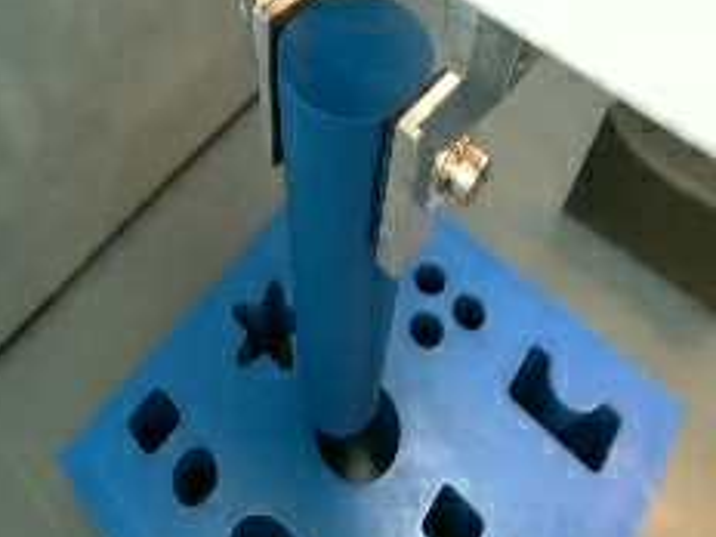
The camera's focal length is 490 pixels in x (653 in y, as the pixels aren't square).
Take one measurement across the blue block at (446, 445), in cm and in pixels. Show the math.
True size: about 29.8 cm
Edge pixels: (72, 445), (671, 445)
Size in pixels = 671 - 72 = 599 px
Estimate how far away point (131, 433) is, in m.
0.25
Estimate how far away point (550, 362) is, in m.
0.26
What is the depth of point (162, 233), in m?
0.36
